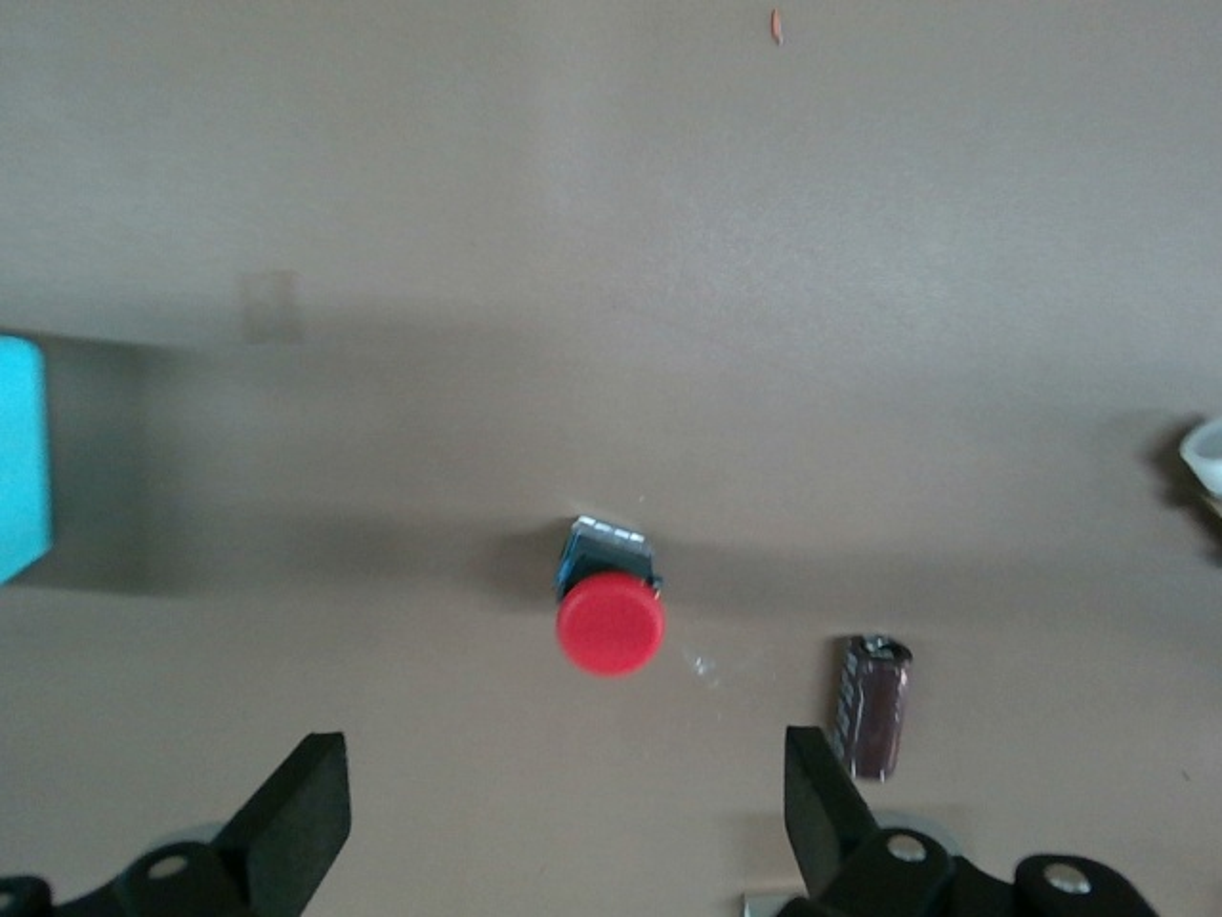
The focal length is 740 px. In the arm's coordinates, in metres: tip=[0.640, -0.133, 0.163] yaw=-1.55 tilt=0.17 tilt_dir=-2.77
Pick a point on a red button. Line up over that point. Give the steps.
Red button: pixel (613, 619)
Where the gripper would land: (570, 519)
Error right in the image ≈ 0.015 m
Error up in the image ≈ -0.014 m
Image right, in the arm's axes = (cos(yaw), sin(yaw)) = (cos(-1.55), sin(-1.55)) = (0.021, -1.000)
Image up, in the arm's axes = (-sin(yaw), cos(yaw)) = (1.000, 0.021)
Move = error right × image right + error up × image up = 0.015 × (0.021, -1.000) + (-0.014) × (1.000, 0.021) = (-0.014, -0.015) m
New position = tip + move = (0.640, -0.133) + (-0.014, -0.015) = (0.626, -0.148) m
Distance to move = √((-0.014)² + (-0.015)²) = 0.021 m
Lined up already (within 0.02 m)? 0.021 ≥ 0.02, so no
